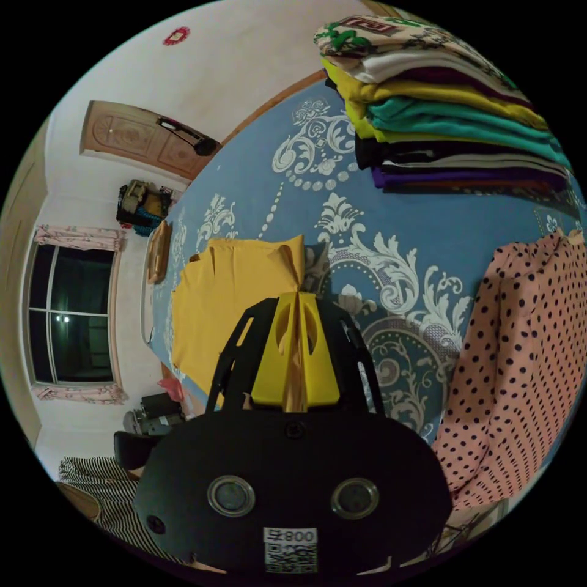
I'd like the distance from the camera to pixel (x=227, y=178).

Roughly 56.8 cm from the viewpoint.

I'd like the distance from the camera to pixel (x=367, y=240).

Roughly 25.7 cm from the viewpoint.

I'd like the distance from the camera to pixel (x=161, y=202).

Roughly 264.6 cm from the viewpoint.

I'd like the distance from the camera to pixel (x=340, y=151).

Roughly 28.9 cm from the viewpoint.

